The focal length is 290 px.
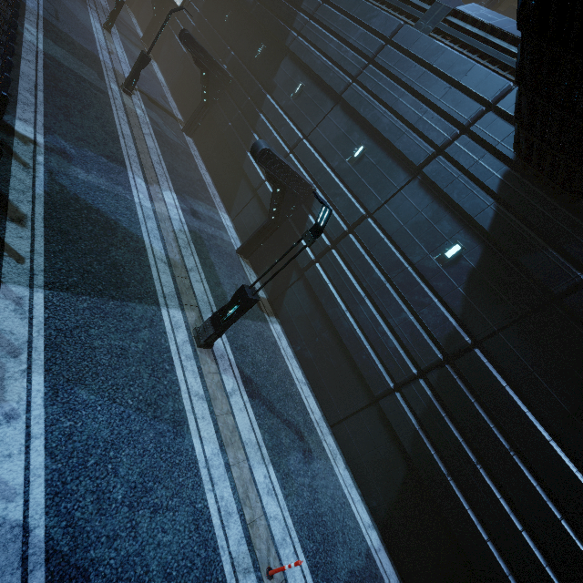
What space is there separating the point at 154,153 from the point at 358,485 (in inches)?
693

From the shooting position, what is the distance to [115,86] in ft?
55.5

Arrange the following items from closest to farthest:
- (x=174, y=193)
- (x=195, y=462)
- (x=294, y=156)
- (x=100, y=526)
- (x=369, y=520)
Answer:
(x=100, y=526), (x=195, y=462), (x=369, y=520), (x=174, y=193), (x=294, y=156)

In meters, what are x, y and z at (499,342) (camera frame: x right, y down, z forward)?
(6.13, 1.49, 8.58)

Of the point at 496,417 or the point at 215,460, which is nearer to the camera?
the point at 215,460

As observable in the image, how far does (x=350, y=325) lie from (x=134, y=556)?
8.59 meters

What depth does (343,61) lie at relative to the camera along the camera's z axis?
13828 mm

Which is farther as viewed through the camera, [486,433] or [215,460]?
[486,433]

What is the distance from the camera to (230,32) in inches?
823

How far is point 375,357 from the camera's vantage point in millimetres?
10484

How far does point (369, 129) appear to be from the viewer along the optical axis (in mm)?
12562

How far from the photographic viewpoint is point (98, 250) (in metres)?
8.47

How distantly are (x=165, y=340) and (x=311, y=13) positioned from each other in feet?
61.6

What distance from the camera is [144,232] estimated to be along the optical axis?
1048cm

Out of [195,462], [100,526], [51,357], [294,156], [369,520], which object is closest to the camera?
[100,526]

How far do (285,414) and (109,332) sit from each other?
19.5 ft

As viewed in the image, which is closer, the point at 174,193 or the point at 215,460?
the point at 215,460

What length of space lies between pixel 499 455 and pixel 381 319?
16.4ft

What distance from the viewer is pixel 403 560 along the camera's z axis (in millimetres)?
9008

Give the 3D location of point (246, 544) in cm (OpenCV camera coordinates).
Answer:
(-98, 550, 635)

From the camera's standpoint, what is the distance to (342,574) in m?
7.58

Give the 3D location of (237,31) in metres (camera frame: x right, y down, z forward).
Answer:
(-3.79, -18.21, 20.41)

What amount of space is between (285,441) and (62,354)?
21.1ft
